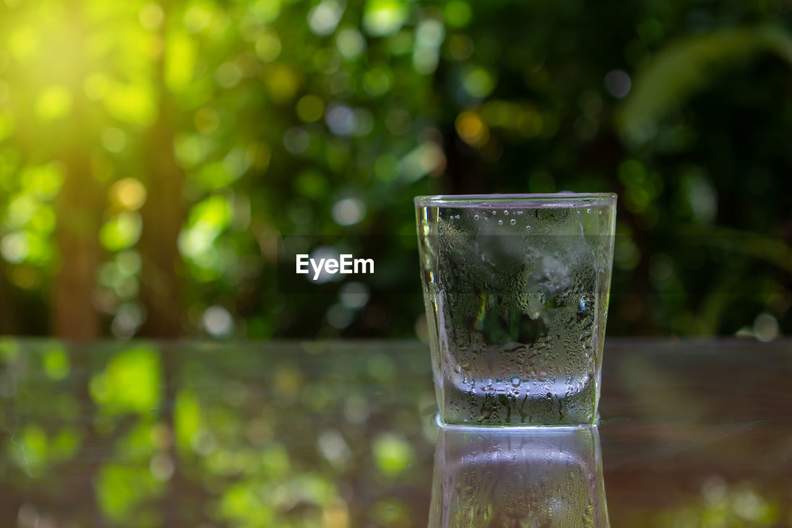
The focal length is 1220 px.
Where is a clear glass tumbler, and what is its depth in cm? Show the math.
Pixel: (516, 304)
Endpoints: (516, 194), (518, 424)
Span in pixels = sqrt((518 - 516)^2 + (424 - 194)^2) = 230 px
Physical span ≈ 9.1 cm
Depth = focal length * physical span / span in pixels = 1220 * 9.1 / 230 = 48.3 cm
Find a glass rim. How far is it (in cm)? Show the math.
Pixel: (515, 199)
Endpoints: (413, 199), (616, 197)
Span in pixels = sqrt((616 - 413)^2 + (199 - 197)^2) = 203 px
Physical span ≈ 8.0 cm
Depth = focal length * physical span / span in pixels = 1220 * 8.0 / 203 = 48.1 cm
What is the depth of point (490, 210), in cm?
48.0
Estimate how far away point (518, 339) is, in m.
0.482
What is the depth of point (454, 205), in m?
0.484
